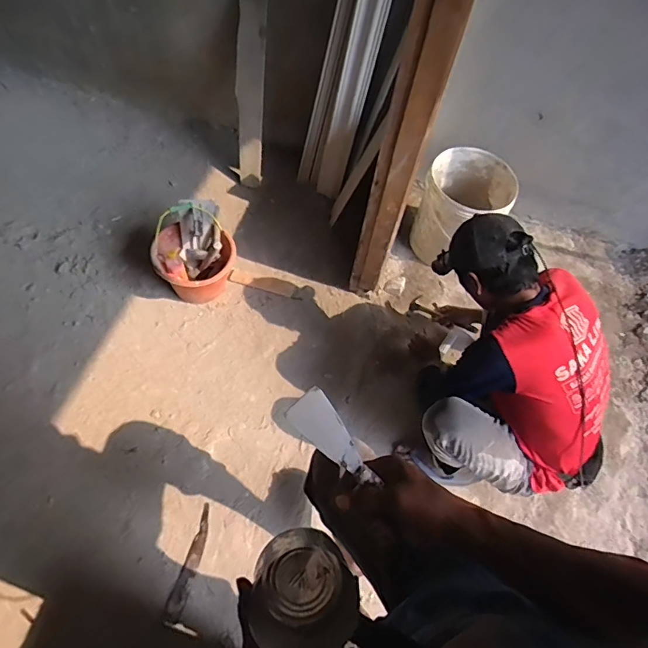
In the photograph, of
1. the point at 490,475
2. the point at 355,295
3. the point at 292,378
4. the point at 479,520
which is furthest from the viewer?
the point at 355,295

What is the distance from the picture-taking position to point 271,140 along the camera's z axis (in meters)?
1.86

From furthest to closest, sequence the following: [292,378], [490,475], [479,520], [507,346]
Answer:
[292,378] > [490,475] > [507,346] > [479,520]

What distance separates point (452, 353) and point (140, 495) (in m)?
1.16

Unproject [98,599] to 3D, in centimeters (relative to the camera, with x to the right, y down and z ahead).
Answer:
(-63.0, 77.1, 127.7)

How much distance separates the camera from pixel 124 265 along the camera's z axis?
174.8 cm

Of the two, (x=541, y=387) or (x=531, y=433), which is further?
(x=531, y=433)

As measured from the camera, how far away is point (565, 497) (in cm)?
149.5

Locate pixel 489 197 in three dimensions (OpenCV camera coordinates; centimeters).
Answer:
(65.1, -49.7, 179.5)

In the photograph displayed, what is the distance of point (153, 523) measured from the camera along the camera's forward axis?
53.21 inches

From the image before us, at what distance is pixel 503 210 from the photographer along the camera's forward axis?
1.66 metres

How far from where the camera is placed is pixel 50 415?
1.45 metres

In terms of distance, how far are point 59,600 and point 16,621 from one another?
100 millimetres

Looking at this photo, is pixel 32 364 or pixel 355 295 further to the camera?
pixel 355 295

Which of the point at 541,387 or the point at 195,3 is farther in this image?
the point at 195,3

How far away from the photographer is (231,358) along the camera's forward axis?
1612 millimetres

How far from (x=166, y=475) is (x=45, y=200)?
1.29 meters

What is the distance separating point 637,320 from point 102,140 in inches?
96.71

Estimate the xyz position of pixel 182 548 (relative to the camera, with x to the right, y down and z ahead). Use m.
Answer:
(-0.409, 0.651, 1.323)

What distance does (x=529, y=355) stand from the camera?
106.3 centimetres

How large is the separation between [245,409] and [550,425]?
91.5cm

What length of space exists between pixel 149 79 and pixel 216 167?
18.11 inches

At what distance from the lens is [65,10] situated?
1877 mm
